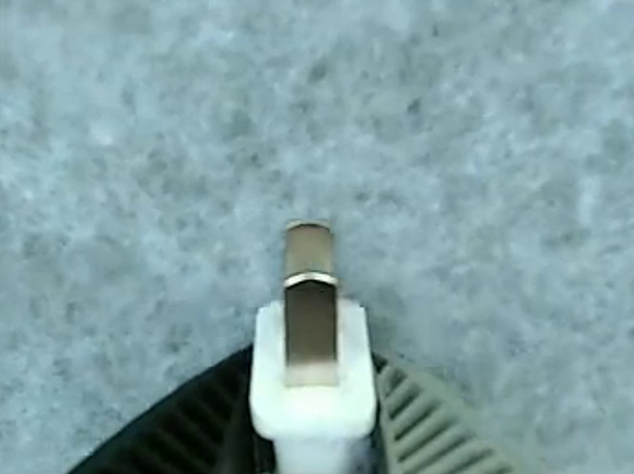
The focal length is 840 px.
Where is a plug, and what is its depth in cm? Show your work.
Pixel: (312, 397)
Opposite edges: (251, 402), (375, 402)
Span in pixels = 375 - 251 = 124 px
Real span ≈ 1.7 cm
Depth = focal length × real span / span in pixels = 840 × 1.7 / 124 = 11.5 cm
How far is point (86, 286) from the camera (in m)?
0.149
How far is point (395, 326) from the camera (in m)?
0.152
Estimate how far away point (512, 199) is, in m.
0.142
